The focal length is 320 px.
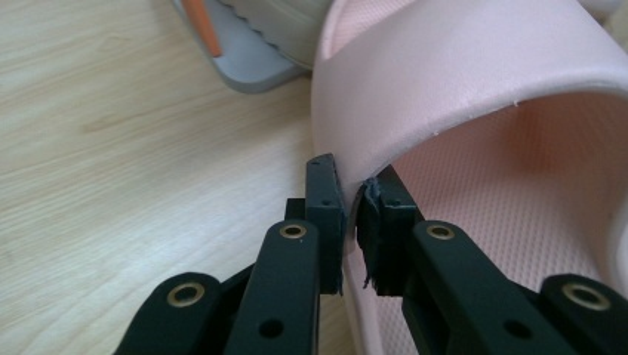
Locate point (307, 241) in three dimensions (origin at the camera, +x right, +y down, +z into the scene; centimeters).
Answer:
(-0.1, 1.3, 6.8)

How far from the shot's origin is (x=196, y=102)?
0.709 ft

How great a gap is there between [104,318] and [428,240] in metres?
0.18

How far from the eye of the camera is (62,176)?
0.19 metres

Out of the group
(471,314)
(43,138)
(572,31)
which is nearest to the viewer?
(471,314)

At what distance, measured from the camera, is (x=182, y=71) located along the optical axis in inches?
8.79

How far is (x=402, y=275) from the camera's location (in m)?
0.08

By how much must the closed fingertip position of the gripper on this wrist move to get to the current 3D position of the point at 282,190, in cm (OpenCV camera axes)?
(-3.0, 0.0, 8.9)

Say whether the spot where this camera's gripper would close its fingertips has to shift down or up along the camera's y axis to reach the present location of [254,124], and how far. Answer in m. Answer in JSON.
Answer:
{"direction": "up", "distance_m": 0.043}

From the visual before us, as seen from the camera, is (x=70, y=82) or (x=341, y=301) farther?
(x=70, y=82)

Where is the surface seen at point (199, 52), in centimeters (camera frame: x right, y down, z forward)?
(-8.3, -9.0, 23.1)

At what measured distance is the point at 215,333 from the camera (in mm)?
56

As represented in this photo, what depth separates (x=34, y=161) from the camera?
18.9 centimetres

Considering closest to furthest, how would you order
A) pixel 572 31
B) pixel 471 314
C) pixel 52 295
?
pixel 471 314, pixel 572 31, pixel 52 295

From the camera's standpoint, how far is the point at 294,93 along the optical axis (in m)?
0.23

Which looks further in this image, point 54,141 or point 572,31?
point 54,141

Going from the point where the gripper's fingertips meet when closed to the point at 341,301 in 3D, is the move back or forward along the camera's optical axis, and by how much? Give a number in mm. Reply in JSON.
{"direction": "forward", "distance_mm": 71}

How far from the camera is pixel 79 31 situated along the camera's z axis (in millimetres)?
224

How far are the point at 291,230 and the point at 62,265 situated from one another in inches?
6.62

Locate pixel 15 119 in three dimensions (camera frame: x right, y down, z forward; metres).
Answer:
(-0.183, -0.036, 0.196)

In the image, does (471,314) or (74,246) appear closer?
(471,314)

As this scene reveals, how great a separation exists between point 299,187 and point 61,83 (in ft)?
0.56

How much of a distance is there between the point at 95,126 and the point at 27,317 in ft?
0.36

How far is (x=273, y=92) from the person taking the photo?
227 millimetres

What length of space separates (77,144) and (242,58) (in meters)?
0.12

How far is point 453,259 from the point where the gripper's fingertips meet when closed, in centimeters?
5.6

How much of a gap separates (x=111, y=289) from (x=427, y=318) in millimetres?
172
